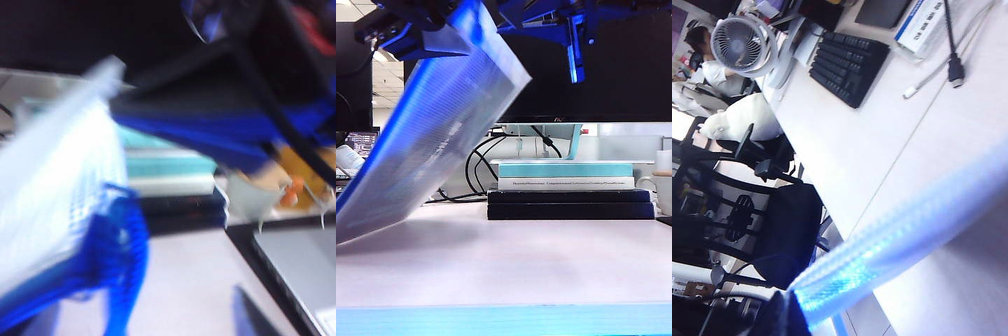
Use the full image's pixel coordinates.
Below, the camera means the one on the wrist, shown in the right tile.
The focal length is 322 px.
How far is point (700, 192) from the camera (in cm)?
187.4
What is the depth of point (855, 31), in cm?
82.5
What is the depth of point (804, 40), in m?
1.207
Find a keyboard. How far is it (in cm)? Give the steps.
Position in the image: (847, 60)
Opposite edges: (830, 91), (859, 37)
Span in the image = sqrt((859 - 830)^2 + (91 - 37)^2) = 61 px
True span ≈ 13.3 cm
Depth = focal length * true span / span in the image = 322 * 13.3 / 61 = 70.2 cm
